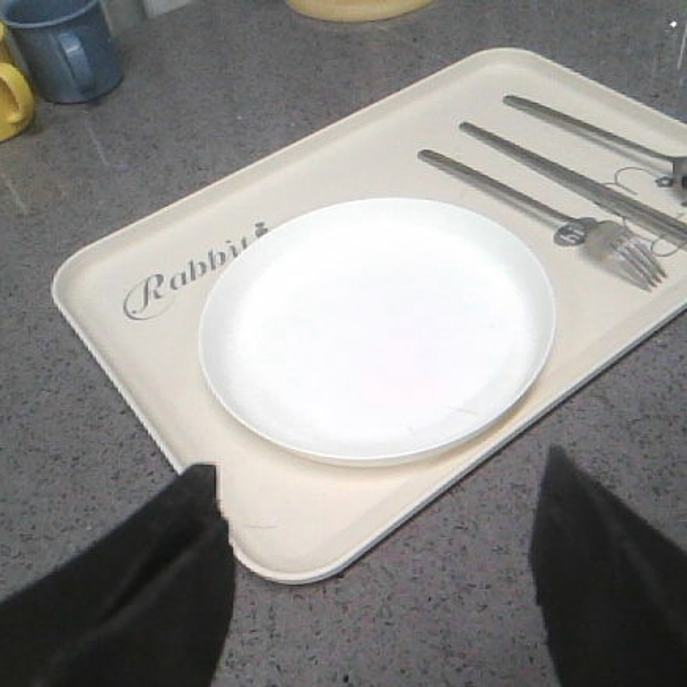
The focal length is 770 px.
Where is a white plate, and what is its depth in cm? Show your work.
Position in the image: (378, 330)
Opposite edges: (200, 331), (553, 331)
Size in the image = 553 - 200 = 353 px
Physical size ~ 18.0 cm
Depth = focal length * physical size / size in the image = 770 * 18.0 / 353 = 39.3 cm
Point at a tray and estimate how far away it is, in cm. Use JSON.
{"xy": [129, 292], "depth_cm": 45.2}
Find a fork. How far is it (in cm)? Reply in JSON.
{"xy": [610, 243], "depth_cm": 43.9}
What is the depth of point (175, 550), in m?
0.094
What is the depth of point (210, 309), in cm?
41.0
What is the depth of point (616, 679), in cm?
8.9
